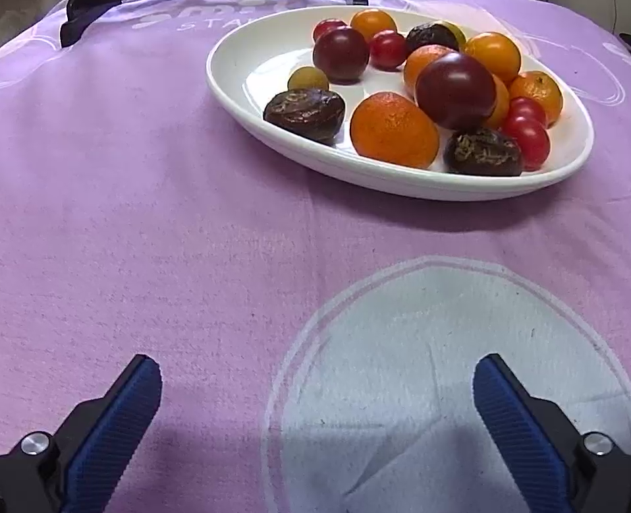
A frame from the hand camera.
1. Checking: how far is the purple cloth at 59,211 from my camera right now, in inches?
Depth: 7.2 inches.
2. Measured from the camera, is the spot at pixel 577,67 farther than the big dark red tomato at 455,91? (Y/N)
Y.
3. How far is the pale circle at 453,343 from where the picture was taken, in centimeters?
Roughly 14.8 centimeters.
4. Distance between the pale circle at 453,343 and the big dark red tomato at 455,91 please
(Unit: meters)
My estimate is 0.115 meters.
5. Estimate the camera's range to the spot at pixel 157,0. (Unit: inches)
The camera is 16.3 inches from the spot at pixel 157,0.
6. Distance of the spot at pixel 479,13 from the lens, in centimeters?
The spot at pixel 479,13 sits about 39.5 centimeters away.
